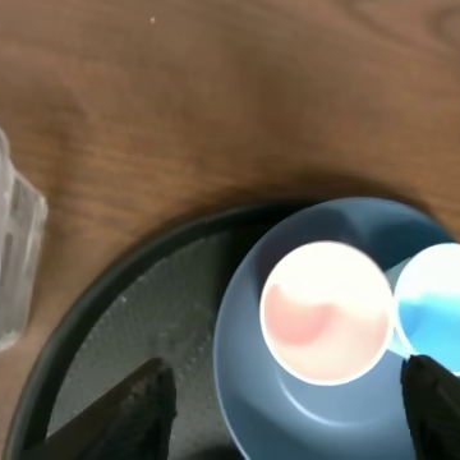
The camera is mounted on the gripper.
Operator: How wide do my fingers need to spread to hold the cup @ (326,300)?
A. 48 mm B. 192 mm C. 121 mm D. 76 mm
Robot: D
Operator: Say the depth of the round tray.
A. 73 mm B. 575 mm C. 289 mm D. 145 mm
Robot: C
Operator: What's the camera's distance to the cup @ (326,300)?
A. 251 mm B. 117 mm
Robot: A
